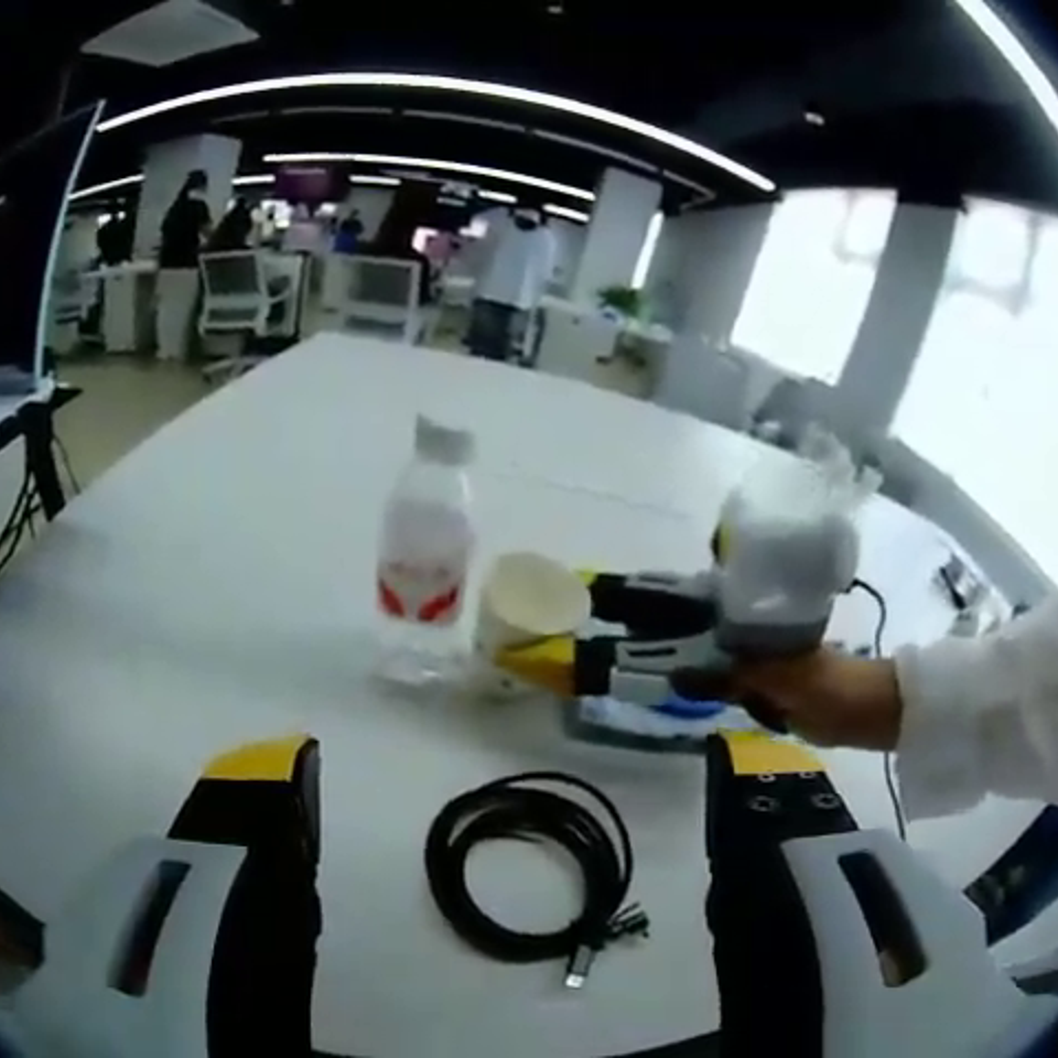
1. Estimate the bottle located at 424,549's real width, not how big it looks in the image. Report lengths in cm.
4.8 cm.
